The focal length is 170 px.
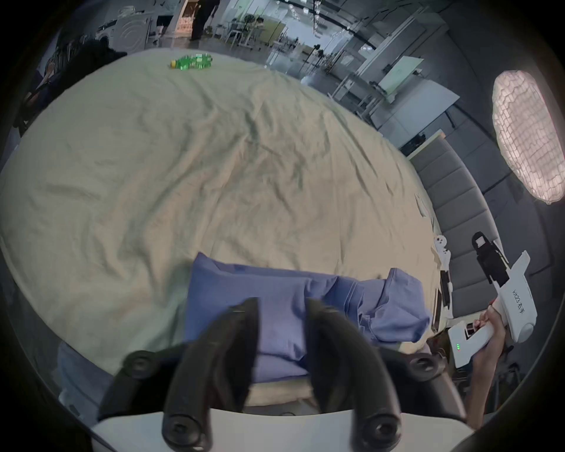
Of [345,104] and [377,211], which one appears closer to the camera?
[377,211]

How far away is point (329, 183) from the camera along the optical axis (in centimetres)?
32.3

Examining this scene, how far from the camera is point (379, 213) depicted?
37.3 centimetres

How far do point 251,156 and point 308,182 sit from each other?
0.364 ft

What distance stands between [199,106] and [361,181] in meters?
0.421

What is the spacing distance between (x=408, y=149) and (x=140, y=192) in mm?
3278

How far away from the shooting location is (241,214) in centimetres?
20.8

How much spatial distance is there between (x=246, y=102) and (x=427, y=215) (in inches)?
34.87

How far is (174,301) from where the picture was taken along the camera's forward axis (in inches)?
5.35

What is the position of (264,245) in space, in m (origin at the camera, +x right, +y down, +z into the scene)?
(-0.023, 0.023, 0.206)

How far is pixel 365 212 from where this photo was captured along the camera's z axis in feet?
1.119

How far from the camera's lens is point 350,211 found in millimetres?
317

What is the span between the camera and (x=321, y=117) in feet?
1.593

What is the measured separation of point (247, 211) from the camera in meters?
0.214

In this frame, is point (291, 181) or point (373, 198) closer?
point (291, 181)

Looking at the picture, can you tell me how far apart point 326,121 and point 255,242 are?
1.644ft

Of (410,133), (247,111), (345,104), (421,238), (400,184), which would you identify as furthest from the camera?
(345,104)

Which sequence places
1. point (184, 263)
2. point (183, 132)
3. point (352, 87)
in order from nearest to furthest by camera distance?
point (184, 263), point (183, 132), point (352, 87)

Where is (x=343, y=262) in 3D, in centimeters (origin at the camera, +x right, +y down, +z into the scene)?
(9.9, 5.7, 25.5)

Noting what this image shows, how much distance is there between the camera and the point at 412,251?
1.304 ft

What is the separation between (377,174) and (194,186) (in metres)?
0.521

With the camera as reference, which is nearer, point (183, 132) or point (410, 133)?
point (183, 132)

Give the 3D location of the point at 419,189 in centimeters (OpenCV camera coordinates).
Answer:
(77.5, -21.3, 72.7)
